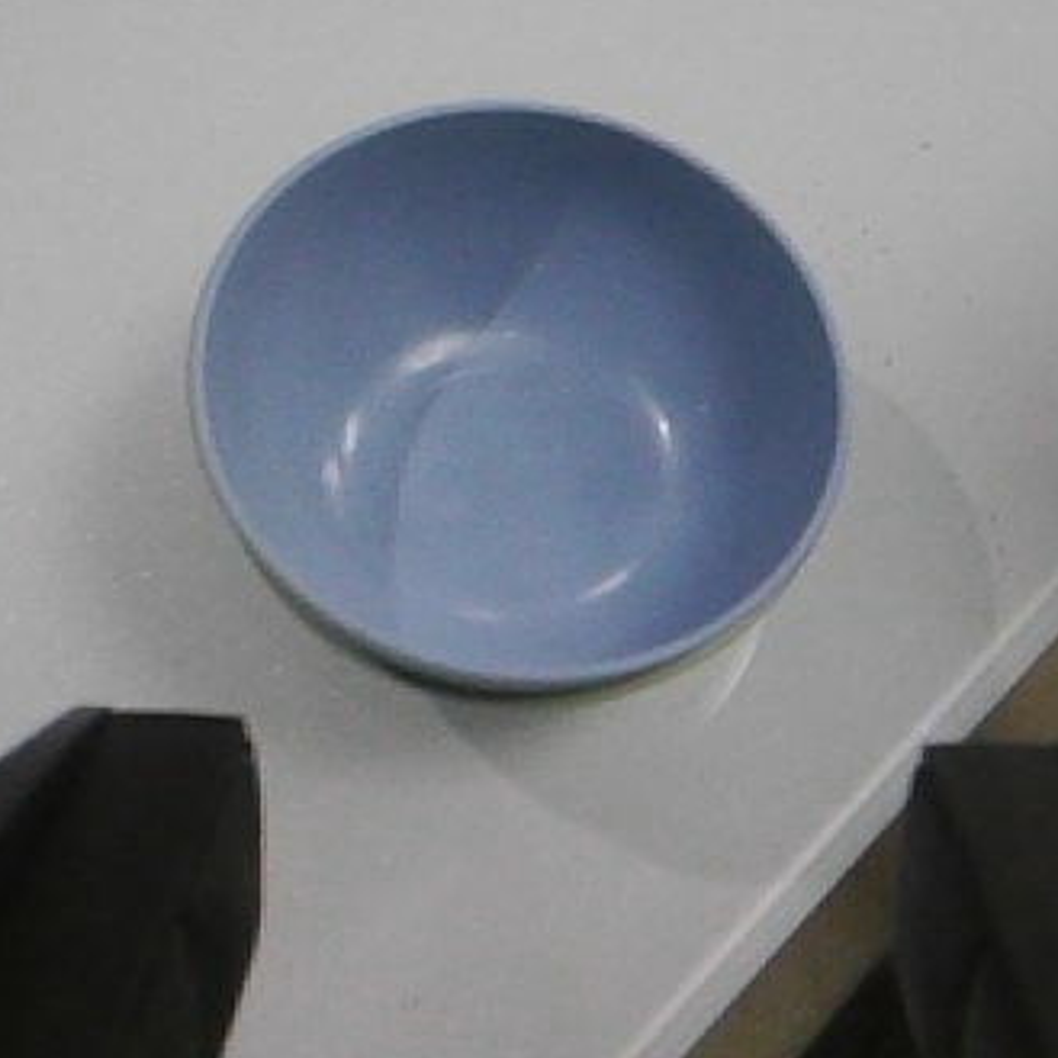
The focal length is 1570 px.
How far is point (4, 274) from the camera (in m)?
0.401
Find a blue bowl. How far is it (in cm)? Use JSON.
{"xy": [519, 400], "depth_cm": 37.4}
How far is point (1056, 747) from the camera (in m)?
0.110
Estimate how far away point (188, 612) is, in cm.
37.3
